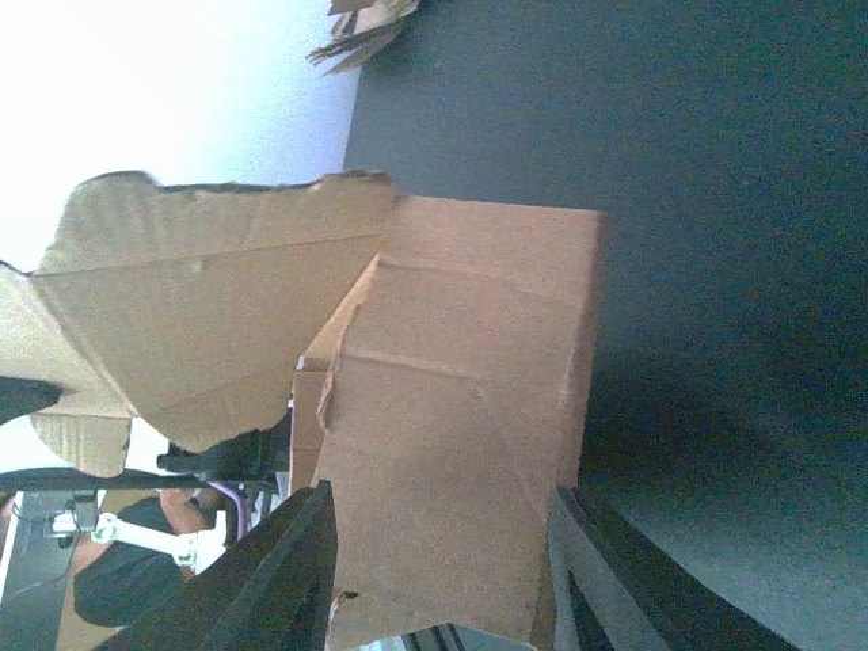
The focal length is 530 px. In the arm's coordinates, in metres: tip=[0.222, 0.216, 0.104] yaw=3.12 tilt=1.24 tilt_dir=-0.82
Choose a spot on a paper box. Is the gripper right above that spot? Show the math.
Paper box: pixel (453, 410)
Spot straight below the gripper: (541, 509)
Gap right in the picture ≈ -0.013 m
Gap up in the picture ≈ 0.021 m
Picture right, in the arm's axes = (cos(yaw), sin(yaw)) = (cos(3.12), sin(3.12)) = (-1.000, 0.022)
Picture up, in the arm's axes = (-sin(yaw), cos(yaw)) = (-0.022, -1.000)
Move = gap right × picture right + gap up × picture up = -0.013 × (-1.000, 0.022) + 0.021 × (-0.022, -1.000) = (0.013, -0.021) m
Goal = tip + move = (0.222, 0.216) + (0.013, -0.021) = (0.235, 0.195) m
Distance to move = √(0.013² + (-0.021)²) = 0.025 m
Lined up (within 0.02 m)? 0.025 ≥ 0.02, so no
